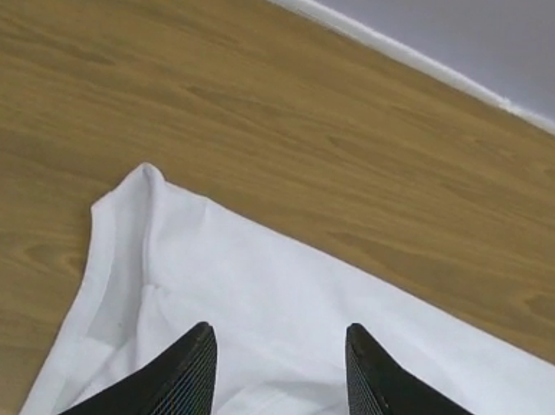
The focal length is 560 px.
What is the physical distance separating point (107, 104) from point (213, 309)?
0.166 meters

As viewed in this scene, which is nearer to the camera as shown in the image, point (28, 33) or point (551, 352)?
point (28, 33)

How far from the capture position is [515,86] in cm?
62.3

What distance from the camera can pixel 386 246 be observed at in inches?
17.20

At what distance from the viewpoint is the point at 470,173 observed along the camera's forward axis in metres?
0.530

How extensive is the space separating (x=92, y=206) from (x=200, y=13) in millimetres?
217

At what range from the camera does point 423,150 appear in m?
0.517

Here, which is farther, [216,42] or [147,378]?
[216,42]

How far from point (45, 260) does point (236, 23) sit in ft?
0.914

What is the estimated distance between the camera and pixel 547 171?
1.916 feet

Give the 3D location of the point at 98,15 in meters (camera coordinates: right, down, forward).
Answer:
(-0.134, -0.144, 0.445)

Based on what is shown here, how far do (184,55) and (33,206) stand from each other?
183mm

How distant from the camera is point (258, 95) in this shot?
469 millimetres

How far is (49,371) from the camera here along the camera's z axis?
291mm

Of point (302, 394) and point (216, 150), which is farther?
point (216, 150)

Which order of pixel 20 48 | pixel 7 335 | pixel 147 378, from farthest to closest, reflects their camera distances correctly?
pixel 20 48
pixel 7 335
pixel 147 378

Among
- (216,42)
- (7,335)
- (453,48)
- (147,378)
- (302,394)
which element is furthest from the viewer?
(453,48)

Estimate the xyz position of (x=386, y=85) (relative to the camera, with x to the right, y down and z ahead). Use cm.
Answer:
(10.4, -11.5, 54.6)

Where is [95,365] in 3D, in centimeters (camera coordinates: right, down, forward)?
(-9.8, 8.6, 30.1)

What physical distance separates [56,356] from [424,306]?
25.9cm

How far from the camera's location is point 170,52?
0.455 metres

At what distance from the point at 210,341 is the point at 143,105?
0.313 m

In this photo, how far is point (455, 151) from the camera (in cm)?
53.7
